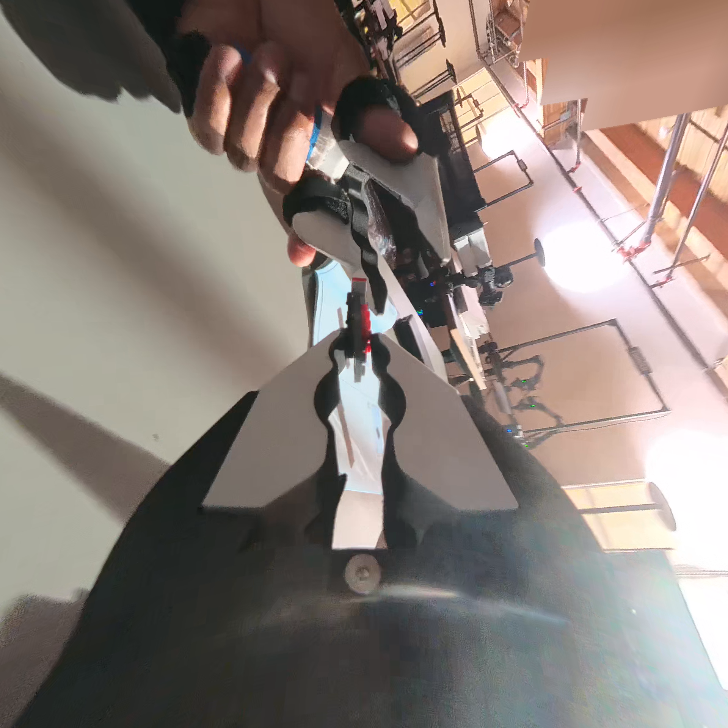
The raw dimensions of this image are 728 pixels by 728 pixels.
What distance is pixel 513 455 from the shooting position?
0.077 meters

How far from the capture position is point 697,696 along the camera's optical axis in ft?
7.570

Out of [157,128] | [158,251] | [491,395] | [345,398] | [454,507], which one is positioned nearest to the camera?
[454,507]

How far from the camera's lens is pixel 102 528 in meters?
0.106

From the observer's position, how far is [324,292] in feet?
0.970

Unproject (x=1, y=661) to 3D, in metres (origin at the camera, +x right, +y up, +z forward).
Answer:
(-0.096, -0.079, 0.081)

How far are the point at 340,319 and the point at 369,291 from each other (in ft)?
0.388

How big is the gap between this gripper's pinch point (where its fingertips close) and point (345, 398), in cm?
14.0

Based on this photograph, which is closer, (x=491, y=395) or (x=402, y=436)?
(x=402, y=436)

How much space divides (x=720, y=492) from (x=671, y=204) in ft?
9.873

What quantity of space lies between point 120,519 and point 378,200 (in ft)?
4.098

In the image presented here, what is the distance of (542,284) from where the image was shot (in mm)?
4177

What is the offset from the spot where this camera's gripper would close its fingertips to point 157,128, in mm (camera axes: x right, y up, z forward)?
(-119, 123, 25)

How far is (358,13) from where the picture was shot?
10.040 ft

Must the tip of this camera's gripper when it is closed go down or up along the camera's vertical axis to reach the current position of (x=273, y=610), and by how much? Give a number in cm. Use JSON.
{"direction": "down", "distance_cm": 5.2}

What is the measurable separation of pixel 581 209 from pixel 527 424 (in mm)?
3358

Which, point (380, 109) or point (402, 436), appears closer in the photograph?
point (402, 436)

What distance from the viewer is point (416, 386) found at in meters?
0.100

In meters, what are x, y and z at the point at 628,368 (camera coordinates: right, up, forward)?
(2.869, -0.047, 3.309)

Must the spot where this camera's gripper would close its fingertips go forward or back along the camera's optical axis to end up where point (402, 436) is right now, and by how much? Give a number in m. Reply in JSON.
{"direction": "back", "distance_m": 0.072}

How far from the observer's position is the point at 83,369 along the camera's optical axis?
11.4cm

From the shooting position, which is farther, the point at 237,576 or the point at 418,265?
the point at 418,265

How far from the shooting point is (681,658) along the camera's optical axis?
2419mm

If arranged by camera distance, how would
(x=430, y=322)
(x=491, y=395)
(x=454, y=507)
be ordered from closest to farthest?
(x=454, y=507)
(x=430, y=322)
(x=491, y=395)

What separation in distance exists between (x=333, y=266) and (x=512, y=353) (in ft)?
11.316

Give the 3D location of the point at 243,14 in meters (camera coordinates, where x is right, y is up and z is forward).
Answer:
(-0.061, 0.176, 0.154)

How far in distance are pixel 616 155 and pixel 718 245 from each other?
190.4cm
